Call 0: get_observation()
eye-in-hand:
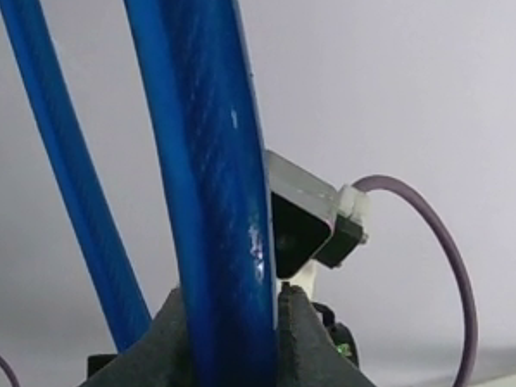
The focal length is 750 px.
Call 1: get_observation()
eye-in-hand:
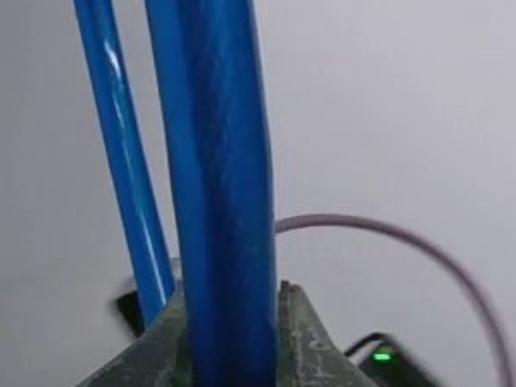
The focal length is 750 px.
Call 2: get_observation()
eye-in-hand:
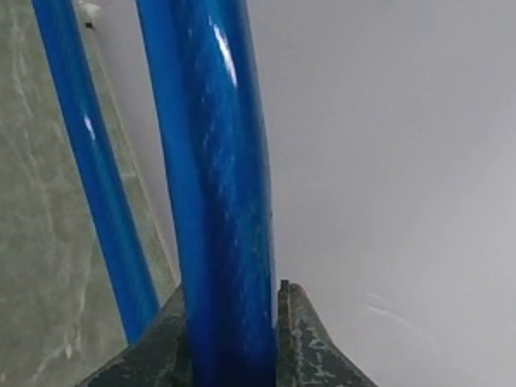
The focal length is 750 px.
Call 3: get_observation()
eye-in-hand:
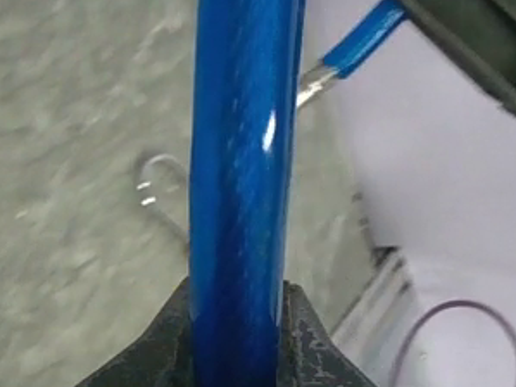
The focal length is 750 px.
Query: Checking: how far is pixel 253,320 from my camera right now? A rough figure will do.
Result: 10 centimeters.
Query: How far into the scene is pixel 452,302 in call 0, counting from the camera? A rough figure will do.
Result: 96 centimeters.
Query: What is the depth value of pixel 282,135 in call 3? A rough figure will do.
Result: 9 centimeters.
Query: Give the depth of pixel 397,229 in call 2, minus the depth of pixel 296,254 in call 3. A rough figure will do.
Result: 11 centimeters.
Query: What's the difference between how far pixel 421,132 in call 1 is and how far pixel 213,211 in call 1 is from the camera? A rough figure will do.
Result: 70 centimeters.
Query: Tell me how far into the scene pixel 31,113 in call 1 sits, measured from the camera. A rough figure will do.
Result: 78 centimeters.
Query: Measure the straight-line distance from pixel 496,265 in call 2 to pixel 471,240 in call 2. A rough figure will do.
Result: 3 centimeters.
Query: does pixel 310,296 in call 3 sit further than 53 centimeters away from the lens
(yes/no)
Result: Yes.
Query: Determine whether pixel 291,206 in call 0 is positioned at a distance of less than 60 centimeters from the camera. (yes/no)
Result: Yes.
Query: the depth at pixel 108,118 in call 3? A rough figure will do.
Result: 50 centimeters.
